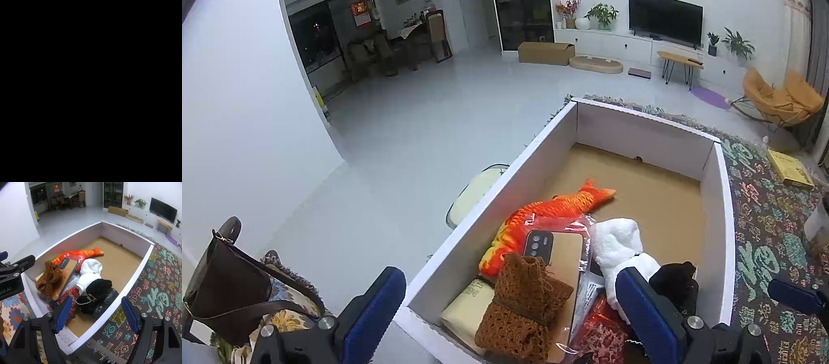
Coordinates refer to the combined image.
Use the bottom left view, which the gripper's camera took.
[request] closer to camera: the black plush at x=98, y=286 or the point at x=78, y=207?
[reply] black plush at x=98, y=286
[request] What distance is the point at x=115, y=243 from the camera at in mm? Just the number.
[reply] 446
[request] Of the two, the point at x=80, y=320 and the point at x=116, y=258, which one is farther back?
[reply] point at x=116, y=258
[request] Need to know the nearer one: the point at x=32, y=245 or the point at x=85, y=239.
[reply] point at x=85, y=239
